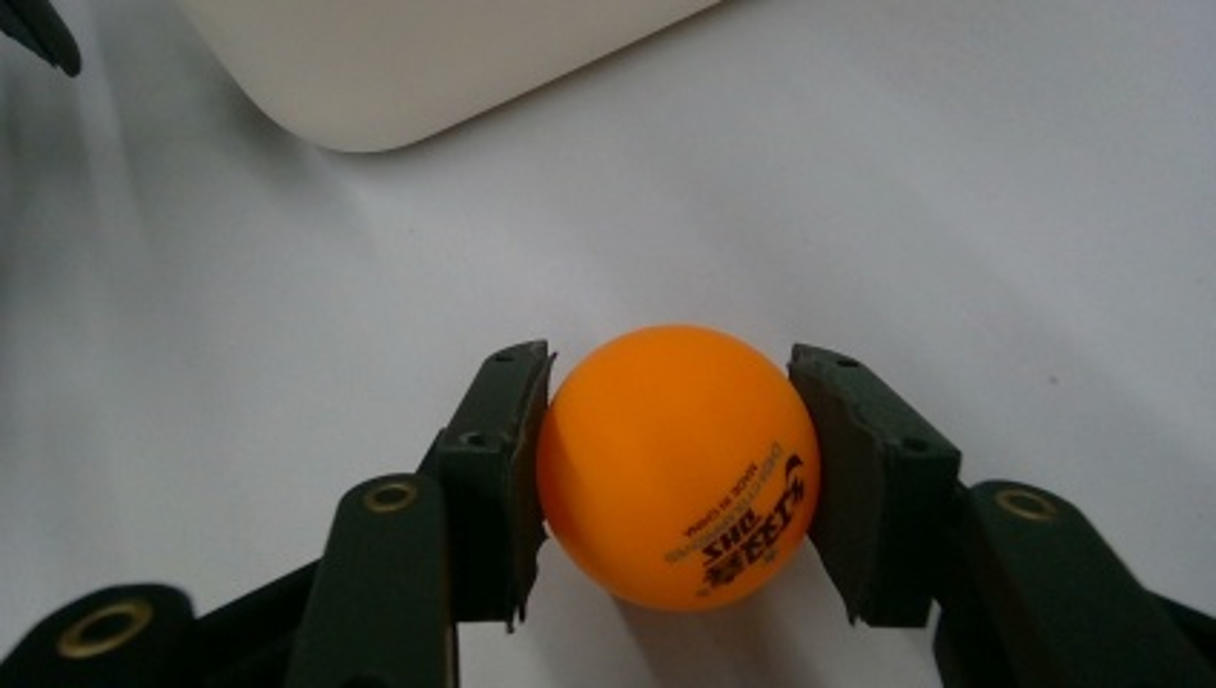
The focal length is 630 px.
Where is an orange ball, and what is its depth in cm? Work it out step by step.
Location: (678, 451)
Edges: (678, 325), (678, 609)
Size in pixels = 609 − 325 = 284 px
True size ≈ 3.1 cm
Distance = focal length × true size ÷ size in pixels = 630 × 3.1 ÷ 284 = 6.9 cm
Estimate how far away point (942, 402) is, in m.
0.122
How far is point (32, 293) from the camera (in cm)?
15.8
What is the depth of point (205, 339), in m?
0.147
